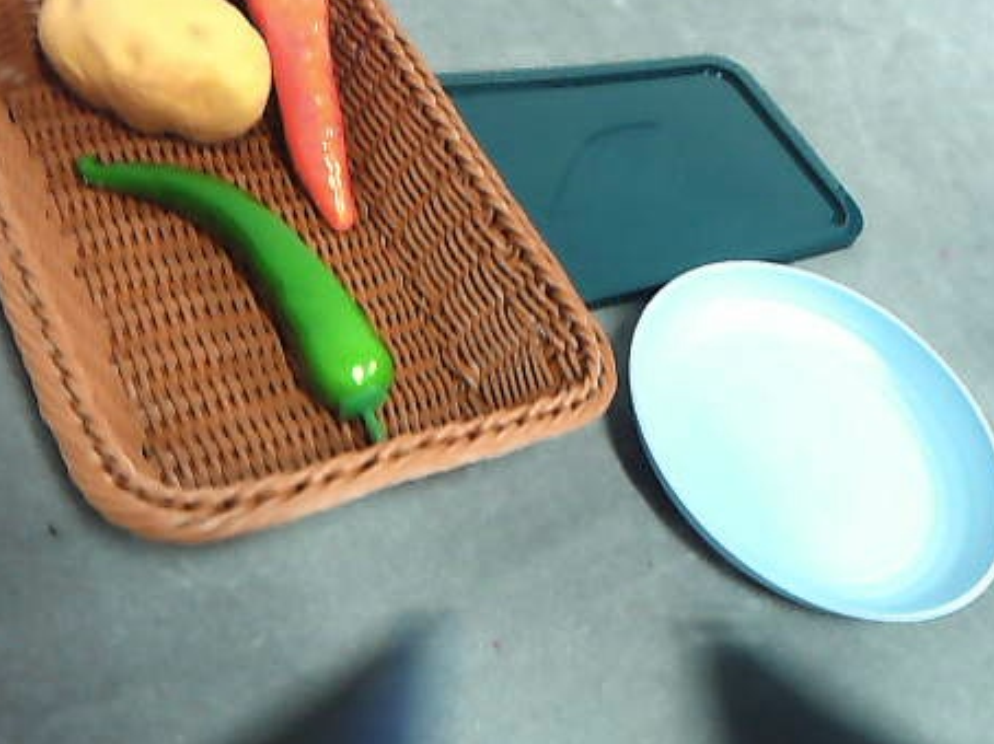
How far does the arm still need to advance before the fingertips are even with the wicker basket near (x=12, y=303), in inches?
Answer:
7.9 in.
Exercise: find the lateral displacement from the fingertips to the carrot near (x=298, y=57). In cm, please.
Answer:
11.7 cm to the left.
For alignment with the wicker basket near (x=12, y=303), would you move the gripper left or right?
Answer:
Left.
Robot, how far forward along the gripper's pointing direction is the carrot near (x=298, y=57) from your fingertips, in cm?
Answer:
35.4 cm.
